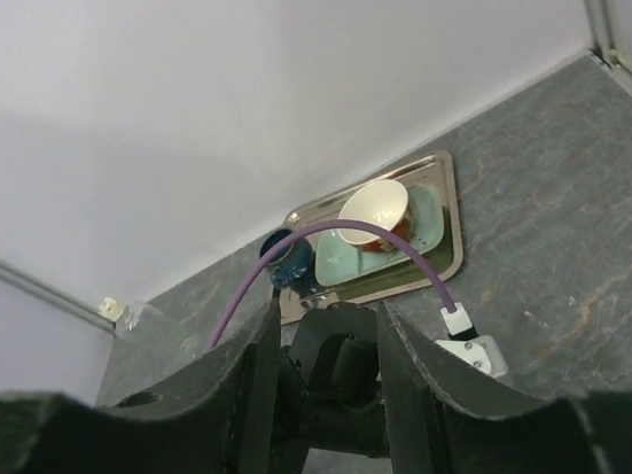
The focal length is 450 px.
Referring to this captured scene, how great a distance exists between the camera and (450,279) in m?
0.587

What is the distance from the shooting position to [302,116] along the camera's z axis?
30.62 inches

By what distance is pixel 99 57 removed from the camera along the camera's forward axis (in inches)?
27.43

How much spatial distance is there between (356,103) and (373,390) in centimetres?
53.8

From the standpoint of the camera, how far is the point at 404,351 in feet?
0.319

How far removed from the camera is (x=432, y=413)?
0.211 feet

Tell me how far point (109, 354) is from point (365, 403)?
0.864 metres

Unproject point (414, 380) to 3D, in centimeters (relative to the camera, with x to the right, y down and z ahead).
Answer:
(1.8, 2.7, 8.2)

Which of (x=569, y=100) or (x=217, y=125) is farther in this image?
(x=217, y=125)

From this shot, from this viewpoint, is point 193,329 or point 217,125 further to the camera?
point 193,329

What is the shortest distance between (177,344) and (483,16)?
2.505 ft

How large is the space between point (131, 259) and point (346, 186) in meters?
0.513

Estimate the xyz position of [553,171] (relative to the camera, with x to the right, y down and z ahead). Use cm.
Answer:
(31.8, -8.8, 58.7)

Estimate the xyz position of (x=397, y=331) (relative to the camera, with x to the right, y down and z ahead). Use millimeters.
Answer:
(20, 24, 111)

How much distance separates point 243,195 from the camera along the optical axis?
0.891 metres

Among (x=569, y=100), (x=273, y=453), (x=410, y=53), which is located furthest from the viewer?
(x=410, y=53)

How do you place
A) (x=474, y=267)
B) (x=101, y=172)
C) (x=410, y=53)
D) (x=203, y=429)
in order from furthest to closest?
1. (x=101, y=172)
2. (x=410, y=53)
3. (x=474, y=267)
4. (x=203, y=429)

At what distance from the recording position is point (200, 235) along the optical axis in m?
0.963

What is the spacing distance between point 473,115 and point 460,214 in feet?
0.699

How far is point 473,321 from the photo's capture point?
533 mm

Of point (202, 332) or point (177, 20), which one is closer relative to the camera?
point (177, 20)

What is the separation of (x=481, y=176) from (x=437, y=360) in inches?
24.49

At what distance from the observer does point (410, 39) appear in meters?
0.691
